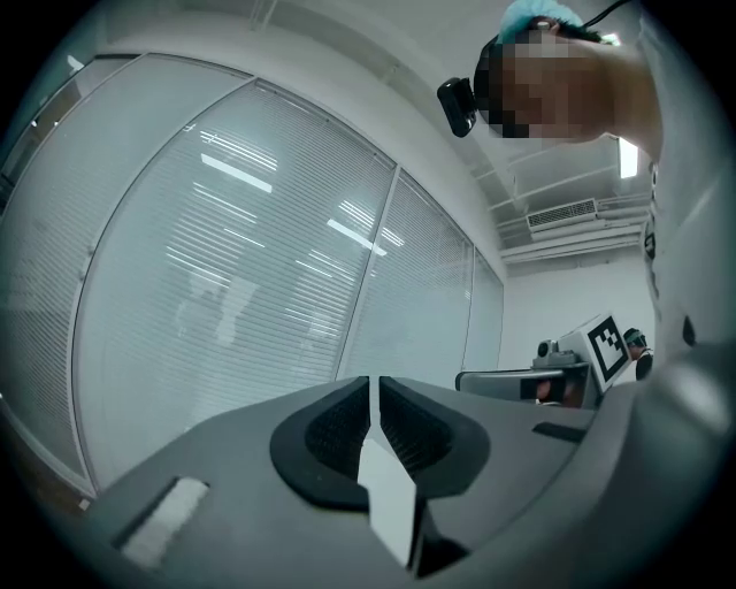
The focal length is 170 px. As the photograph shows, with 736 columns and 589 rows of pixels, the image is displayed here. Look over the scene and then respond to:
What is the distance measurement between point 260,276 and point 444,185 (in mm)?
1563

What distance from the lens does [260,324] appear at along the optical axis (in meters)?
0.551

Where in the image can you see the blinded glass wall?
[229, 289]

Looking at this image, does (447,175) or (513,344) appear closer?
(447,175)

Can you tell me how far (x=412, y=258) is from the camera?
101.0cm

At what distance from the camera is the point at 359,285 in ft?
2.631

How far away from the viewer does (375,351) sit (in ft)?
2.652

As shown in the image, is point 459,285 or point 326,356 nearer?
point 326,356

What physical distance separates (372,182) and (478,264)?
1.309 meters

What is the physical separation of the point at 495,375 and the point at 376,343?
70.0cm

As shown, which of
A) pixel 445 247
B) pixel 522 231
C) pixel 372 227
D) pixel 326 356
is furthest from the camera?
pixel 522 231

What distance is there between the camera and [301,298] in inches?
25.51

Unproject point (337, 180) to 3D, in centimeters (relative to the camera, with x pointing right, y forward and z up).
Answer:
(-15.6, 77.1, 57.2)

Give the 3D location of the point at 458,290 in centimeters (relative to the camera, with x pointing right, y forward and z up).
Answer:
(70.1, 127.0, 2.8)

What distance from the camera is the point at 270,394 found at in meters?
0.542

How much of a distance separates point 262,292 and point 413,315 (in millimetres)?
762

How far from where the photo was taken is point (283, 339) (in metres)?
0.594

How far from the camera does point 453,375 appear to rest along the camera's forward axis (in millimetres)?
1160
